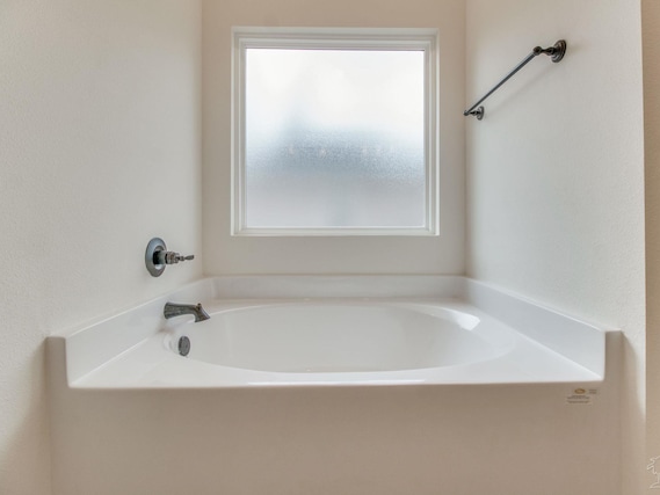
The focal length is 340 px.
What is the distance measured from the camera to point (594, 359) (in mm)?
761

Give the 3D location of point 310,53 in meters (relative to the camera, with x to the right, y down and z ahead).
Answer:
(-0.10, -1.01, 1.79)

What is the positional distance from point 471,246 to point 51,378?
5.15 feet

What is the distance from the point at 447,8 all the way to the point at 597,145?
126 cm

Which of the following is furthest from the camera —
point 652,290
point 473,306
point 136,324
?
point 473,306

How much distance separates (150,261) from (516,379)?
113cm

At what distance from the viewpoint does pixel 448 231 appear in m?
1.69

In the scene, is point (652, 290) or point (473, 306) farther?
point (473, 306)

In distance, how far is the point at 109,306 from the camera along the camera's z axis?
98cm

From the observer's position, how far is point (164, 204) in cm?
130

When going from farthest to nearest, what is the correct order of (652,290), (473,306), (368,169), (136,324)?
(368,169) → (473,306) → (136,324) → (652,290)

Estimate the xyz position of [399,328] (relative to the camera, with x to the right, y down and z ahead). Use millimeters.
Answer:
(314, 363, 1521)

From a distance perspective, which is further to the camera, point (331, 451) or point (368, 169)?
point (368, 169)

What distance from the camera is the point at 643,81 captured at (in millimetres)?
685

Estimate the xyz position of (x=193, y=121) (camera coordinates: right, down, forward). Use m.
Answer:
(-0.62, -0.57, 1.58)

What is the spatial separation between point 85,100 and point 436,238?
1445 mm

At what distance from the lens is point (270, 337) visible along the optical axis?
153 cm

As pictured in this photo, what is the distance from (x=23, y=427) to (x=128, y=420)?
19 centimetres

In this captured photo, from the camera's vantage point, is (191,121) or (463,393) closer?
(463,393)

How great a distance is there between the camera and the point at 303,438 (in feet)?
2.36

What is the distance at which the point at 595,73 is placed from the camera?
0.81 metres

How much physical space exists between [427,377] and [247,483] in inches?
17.3

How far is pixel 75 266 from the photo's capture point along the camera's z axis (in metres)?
0.86
